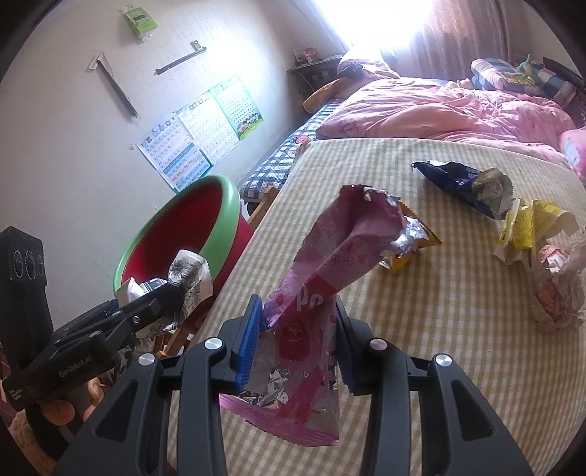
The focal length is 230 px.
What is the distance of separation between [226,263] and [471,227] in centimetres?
27.3

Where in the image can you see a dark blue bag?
(454,183)

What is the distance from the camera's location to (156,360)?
6.2 centimetres

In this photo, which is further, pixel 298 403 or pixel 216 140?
pixel 216 140

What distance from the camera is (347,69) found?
1214mm

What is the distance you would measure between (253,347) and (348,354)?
40mm

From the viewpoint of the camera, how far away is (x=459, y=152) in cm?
24.0

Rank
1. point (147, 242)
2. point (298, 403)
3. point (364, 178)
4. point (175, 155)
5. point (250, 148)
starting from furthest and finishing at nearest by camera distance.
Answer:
point (250, 148), point (175, 155), point (147, 242), point (364, 178), point (298, 403)

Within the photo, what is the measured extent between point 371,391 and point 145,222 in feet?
5.282

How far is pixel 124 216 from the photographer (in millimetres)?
1146

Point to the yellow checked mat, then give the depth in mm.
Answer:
(421,330), 148 mm

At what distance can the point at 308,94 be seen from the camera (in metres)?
2.318

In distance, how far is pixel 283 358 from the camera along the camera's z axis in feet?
0.329

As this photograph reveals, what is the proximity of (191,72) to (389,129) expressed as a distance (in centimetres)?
155.2

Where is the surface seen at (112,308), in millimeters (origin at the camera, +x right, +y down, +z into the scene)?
(-158, 53, 145)

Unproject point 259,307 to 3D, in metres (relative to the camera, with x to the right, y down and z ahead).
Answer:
(-0.017, 0.030, 0.111)

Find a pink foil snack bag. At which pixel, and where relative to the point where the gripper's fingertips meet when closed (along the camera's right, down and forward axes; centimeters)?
(322,278), offset (1.1, -2.4, -3.9)

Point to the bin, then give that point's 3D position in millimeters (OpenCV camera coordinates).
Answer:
(205,227), at (-166, -38, 404)

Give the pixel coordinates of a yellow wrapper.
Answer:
(531,227)

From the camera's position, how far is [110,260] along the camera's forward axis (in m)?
1.104

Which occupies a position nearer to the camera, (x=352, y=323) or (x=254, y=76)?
(x=352, y=323)

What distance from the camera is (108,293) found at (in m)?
1.103

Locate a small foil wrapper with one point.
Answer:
(414, 242)
